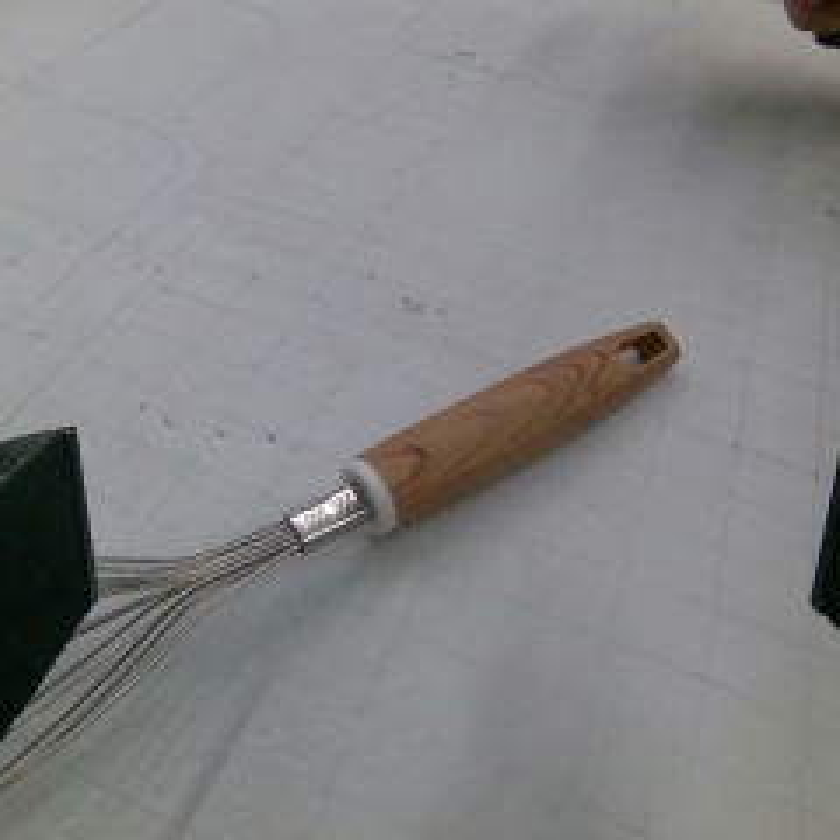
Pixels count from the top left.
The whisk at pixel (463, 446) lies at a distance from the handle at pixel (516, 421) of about 1.9 centimeters.
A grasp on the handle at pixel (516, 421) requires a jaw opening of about 2.3 centimeters.
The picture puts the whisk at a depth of 19.7 centimeters.
